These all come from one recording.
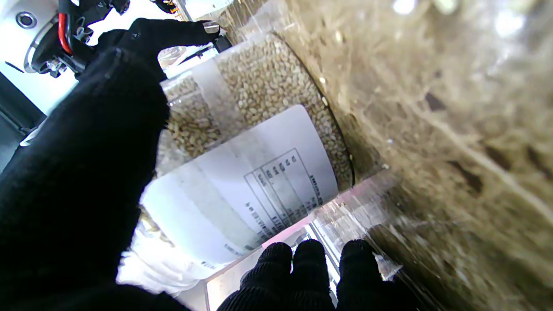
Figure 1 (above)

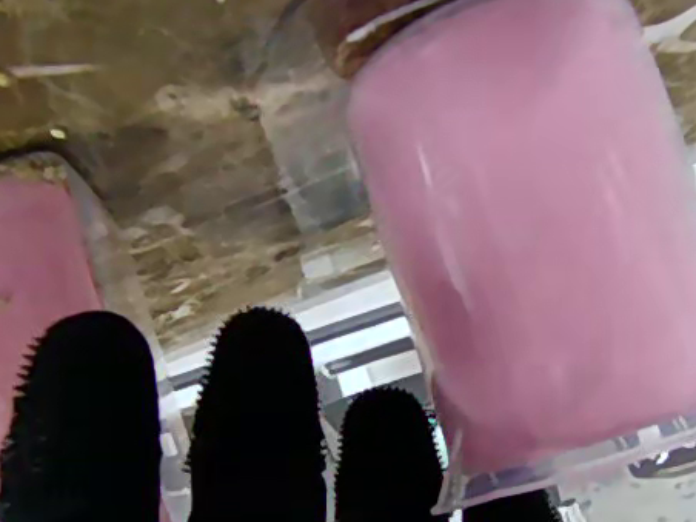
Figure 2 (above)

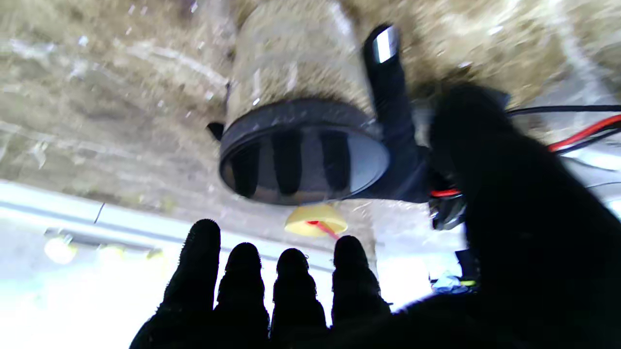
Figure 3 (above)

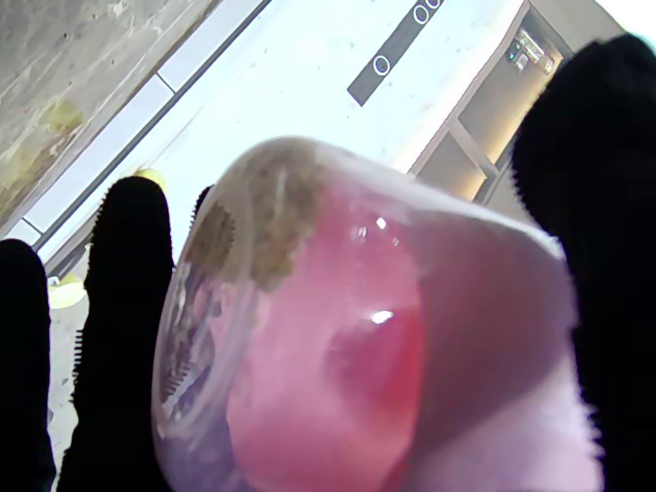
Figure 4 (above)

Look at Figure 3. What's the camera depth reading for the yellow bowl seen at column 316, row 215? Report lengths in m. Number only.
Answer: 0.399
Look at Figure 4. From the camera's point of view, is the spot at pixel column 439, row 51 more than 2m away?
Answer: no
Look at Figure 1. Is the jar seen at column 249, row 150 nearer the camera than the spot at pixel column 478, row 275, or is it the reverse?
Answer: spot at pixel column 478, row 275
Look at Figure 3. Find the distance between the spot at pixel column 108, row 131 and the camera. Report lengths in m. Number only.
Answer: 0.262
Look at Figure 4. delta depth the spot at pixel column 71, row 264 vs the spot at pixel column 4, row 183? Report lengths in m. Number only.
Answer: 0.178
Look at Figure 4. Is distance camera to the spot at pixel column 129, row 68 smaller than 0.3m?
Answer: no
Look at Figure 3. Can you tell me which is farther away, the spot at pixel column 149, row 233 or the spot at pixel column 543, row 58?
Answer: spot at pixel column 149, row 233
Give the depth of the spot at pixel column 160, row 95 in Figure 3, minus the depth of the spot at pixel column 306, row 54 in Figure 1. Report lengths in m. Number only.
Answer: 0.119
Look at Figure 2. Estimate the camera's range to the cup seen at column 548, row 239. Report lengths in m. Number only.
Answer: 0.127
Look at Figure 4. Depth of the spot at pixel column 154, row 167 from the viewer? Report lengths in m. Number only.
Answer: 0.557
